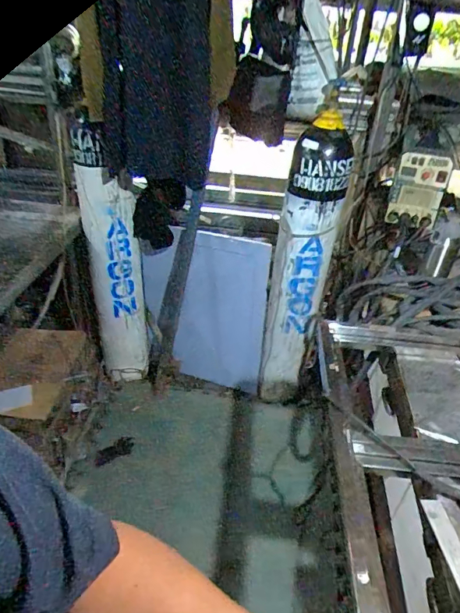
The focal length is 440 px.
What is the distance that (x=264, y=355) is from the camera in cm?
192.7

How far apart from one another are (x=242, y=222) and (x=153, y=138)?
806mm

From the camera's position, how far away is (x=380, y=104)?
1.456 metres

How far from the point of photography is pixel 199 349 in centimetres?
200.6

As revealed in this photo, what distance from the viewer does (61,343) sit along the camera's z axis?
6.690 feet

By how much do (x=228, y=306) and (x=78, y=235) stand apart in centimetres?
67.1

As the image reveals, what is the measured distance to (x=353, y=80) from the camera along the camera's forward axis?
1787 mm

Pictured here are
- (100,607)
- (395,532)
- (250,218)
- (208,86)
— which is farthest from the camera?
(250,218)

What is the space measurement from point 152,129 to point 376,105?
766 millimetres

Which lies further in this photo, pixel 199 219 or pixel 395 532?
pixel 199 219

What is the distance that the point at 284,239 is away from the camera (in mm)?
1620

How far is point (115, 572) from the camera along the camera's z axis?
0.335 meters

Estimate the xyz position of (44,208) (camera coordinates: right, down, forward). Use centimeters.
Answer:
(-72.7, -38.3, 171.6)

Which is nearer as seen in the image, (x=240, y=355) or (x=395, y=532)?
(x=395, y=532)

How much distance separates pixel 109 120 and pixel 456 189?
1737 mm

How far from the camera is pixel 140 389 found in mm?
2016

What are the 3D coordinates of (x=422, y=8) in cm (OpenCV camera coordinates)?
(57.4, -88.7, 130.5)

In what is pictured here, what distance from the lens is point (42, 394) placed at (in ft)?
6.372

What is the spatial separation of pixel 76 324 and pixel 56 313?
152 millimetres

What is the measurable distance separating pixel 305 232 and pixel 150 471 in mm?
1138

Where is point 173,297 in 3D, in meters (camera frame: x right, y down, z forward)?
(-0.244, -0.039, 1.896)

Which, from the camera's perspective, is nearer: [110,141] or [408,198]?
[408,198]

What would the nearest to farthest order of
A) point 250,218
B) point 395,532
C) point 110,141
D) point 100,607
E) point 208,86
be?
point 100,607 < point 395,532 < point 208,86 < point 110,141 < point 250,218
